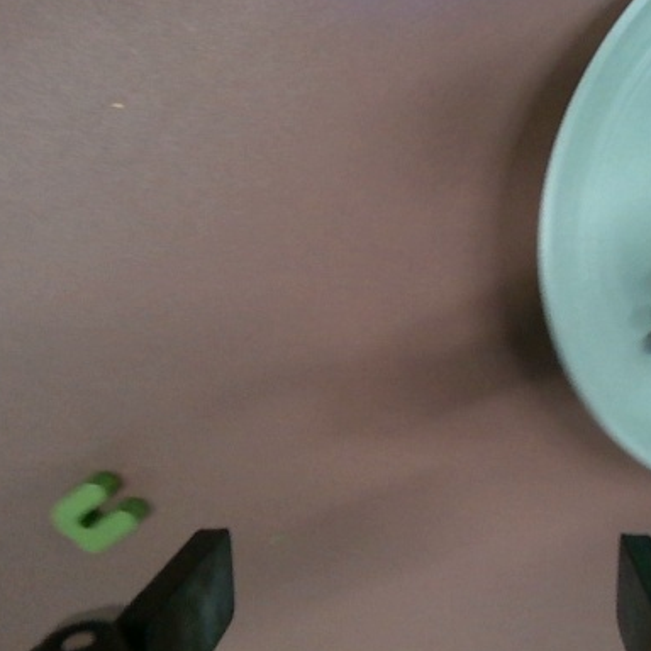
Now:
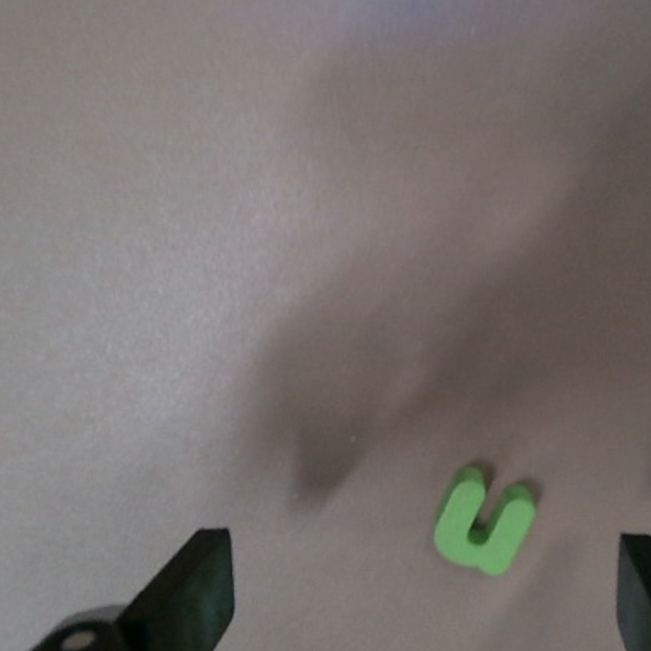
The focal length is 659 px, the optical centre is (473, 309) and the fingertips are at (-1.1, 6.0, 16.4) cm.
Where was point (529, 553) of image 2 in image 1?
[124, 546]
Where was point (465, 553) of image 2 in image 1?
[69, 529]
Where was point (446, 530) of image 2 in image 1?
[61, 509]
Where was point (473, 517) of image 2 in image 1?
[91, 509]
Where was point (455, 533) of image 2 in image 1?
[67, 513]
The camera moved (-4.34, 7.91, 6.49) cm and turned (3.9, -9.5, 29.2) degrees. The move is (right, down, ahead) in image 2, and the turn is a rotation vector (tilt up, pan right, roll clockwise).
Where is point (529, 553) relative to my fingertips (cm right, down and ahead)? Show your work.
Same point in image 1: (124, 546)
Lens distortion: small
Corrected for the turn = (124, 546) rotated by (-3.9, 9.5, -29.2) degrees = (403, 694)
Parallax in y = 694 − 553 = 141 px
Pixels from centre = 694 − 309 = 385 px
Depth = (focal length × move down − pixels from centre × move ahead) ÷ parallax = (659 × 7.91 − 385 × 6.49) ÷ 141 = (5212.69 − 2498.65) ÷ 141 = 2714.04 ÷ 141 = 19.2 cm
Right of the camera = (x − centre x) × depth ÷ focal length = (529 − 473) × 19.2 ÷ 659 = 1.6 cm
Down from the camera = (y − centre y) × depth ÷ focal length = (553 − 309) × 19.2 ÷ 659 = 7.1 cm
From the fingertips = (right, down, depth) − fingertips = (1.6, 7.1, 19.2) − (-1.1, 6.0, 16.4) = (2.7, 1.1, 2.8) cm
Would closing now pinch that exact spot? no
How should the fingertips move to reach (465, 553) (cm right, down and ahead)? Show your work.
Same point in image 1: (69, 529)
Lens distortion: small
Corrected for the turn = (69, 529) rotated by (-3.9, 9.5, -29.2) degrees = (351, 701)
Parallax in y = 701 − 553 = 148 px
Pixels from centre = 701 − 309 = 392 px
Depth = (focal length × move down − pixels from centre × move ahead) ÷ parallax = (659 × 7.91 − 392 × 6.49) ÷ 148 = (5212.69 − 2544.08) ÷ 148 = 2668.61 ÷ 148 = 18.0 cm
Right of the camera = (x − centre x) × depth ÷ focal length = (465 − 473) × 18.0 ÷ 659 = -0.2 cm
Down from the camera = (y − centre y) × depth ÷ focal length = (553 − 309) × 18.0 ÷ 659 = 6.7 cm
From the fingertips = (right, down, depth) − fingertips = (-0.2, 6.7, 18.0) − (-1.1, 6.0, 16.4) = (0.9, 0.7, 1.6) cm
Would closing now pinch that exact spot? no
